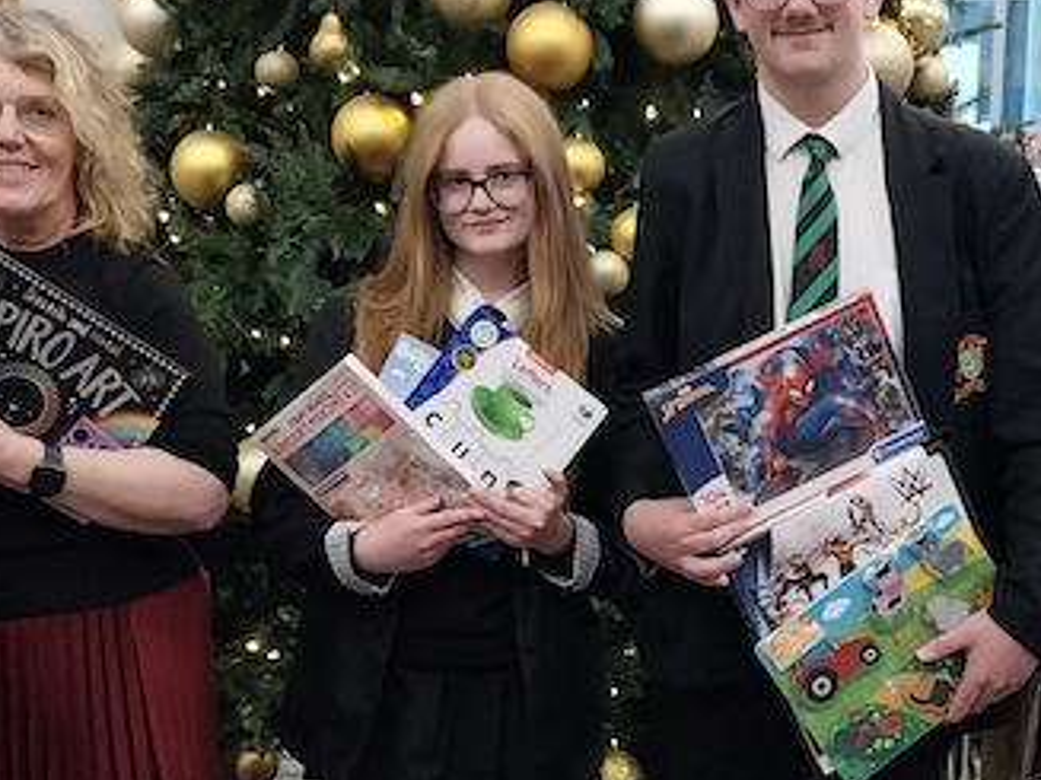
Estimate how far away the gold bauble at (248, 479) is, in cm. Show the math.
Opposite edges: (255, 436), (244, 515)
Physical span ~ 13.8 cm
Apparent span = sqrt((255 - 244)**2 + (515 - 436)**2) = 80 px
Focal length ~ 1660 px
Depth = focal length * physical span / apparent span = 1660 * 13.8 / 80 = 286.4 cm
